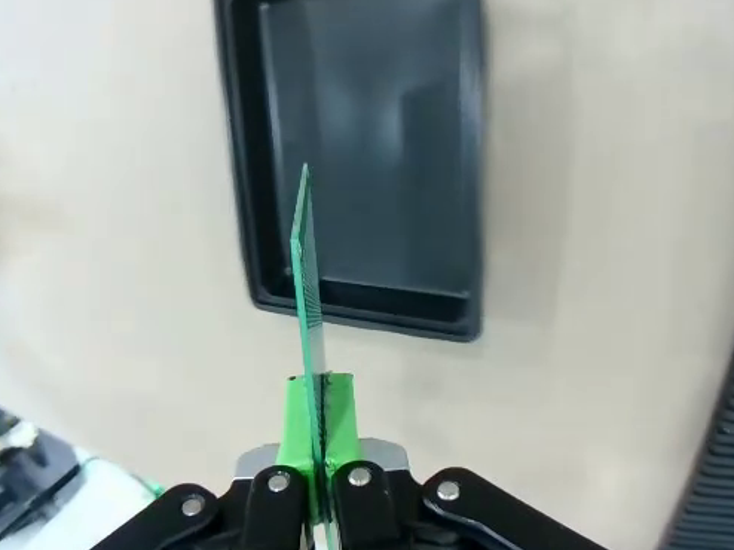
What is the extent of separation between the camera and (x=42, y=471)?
8.714 ft

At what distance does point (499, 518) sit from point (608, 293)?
7.95 inches

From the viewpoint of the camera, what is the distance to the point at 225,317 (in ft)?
1.213

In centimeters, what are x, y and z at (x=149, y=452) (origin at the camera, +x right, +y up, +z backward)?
(-21.5, -17.7, -48.4)

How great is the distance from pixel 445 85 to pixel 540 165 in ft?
0.202

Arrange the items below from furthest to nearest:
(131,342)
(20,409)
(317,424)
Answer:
(20,409) > (131,342) > (317,424)

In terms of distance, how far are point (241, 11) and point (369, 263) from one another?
0.520 ft

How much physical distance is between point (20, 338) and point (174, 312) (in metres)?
0.271

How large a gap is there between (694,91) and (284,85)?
0.214 meters

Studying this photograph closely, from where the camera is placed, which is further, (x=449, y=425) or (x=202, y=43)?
(x=449, y=425)

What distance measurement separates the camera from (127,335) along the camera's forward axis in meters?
0.423

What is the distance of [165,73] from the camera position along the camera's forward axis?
12.24 inches

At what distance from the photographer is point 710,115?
0.694 feet

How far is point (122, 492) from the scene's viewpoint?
76.4 centimetres

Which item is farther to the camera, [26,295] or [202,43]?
[26,295]

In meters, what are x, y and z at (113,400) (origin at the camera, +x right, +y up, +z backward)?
(-0.245, -0.122, -0.472)

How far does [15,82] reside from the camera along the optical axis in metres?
0.367

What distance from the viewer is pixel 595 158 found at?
242 millimetres

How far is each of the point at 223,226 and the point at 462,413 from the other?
194 millimetres

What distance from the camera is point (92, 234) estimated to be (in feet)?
1.288

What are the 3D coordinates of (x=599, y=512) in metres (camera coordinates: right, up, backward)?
(0.157, -0.159, -0.314)

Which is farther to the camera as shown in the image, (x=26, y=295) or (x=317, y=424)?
(x=26, y=295)

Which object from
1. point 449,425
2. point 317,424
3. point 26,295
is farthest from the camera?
point 26,295
